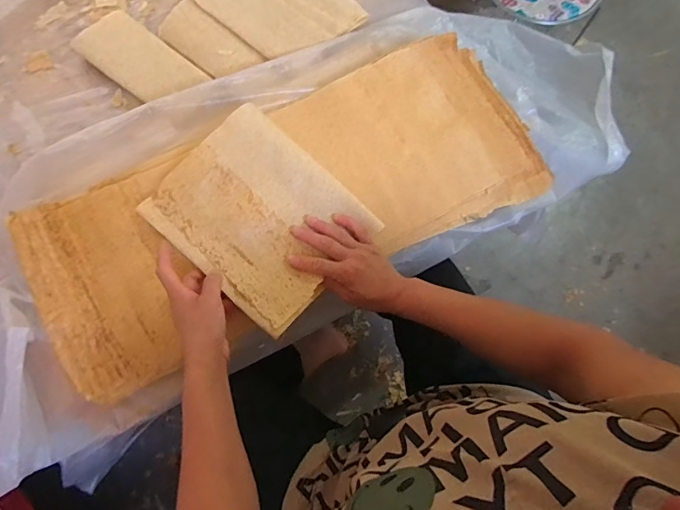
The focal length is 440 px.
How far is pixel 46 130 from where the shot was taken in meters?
0.744

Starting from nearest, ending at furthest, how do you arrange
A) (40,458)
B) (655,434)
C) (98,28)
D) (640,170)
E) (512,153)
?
(655,434) < (40,458) < (512,153) < (98,28) < (640,170)

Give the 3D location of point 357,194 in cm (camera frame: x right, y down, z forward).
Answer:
(2.5, -8.8, 63.6)

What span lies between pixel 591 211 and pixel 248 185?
1048mm

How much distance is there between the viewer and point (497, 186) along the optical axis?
680mm

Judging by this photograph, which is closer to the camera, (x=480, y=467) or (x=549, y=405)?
(x=480, y=467)

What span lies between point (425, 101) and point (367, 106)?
9.4 cm

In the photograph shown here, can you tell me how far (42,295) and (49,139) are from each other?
327 millimetres

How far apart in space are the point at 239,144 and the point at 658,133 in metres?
1.323

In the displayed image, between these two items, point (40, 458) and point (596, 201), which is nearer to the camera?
point (40, 458)

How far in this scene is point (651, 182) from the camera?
4.056ft

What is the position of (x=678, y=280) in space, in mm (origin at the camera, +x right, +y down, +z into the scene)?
(929, 70, 1201)

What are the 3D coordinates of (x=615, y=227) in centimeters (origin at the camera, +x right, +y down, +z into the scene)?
(77.6, -7.7, 123.2)

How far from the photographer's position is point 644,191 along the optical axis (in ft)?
4.039

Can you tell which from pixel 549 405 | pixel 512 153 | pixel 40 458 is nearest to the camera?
pixel 549 405

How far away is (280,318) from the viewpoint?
56.0 centimetres

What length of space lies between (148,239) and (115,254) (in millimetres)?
45

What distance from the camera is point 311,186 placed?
24.32 inches

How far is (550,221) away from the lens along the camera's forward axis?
1216 millimetres

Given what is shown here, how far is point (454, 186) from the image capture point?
657 mm

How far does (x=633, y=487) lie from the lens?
0.246 meters

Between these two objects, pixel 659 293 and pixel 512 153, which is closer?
pixel 512 153

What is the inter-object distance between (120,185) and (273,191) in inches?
8.51
